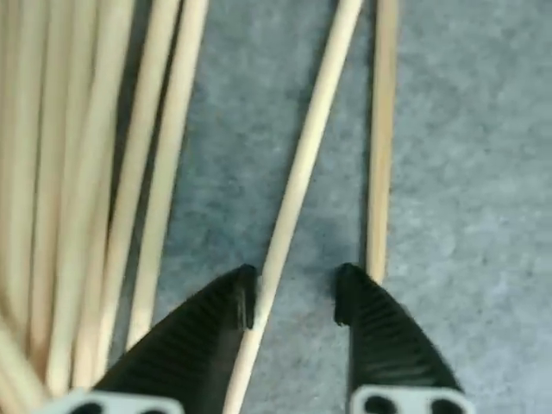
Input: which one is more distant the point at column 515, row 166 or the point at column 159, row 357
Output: The point at column 515, row 166
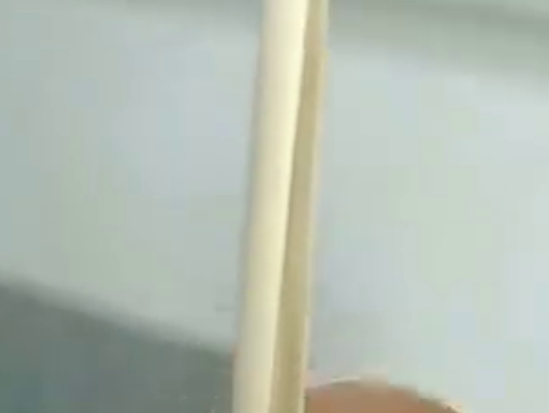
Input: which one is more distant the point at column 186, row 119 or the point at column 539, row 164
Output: The point at column 186, row 119
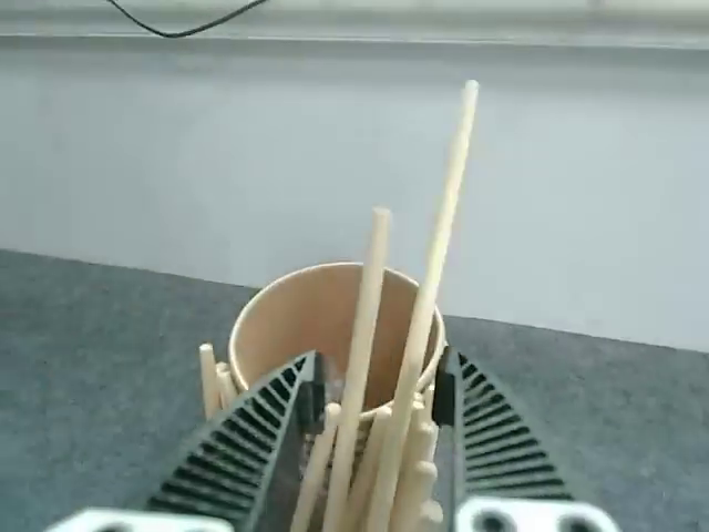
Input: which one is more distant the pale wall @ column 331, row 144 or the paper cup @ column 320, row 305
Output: The pale wall
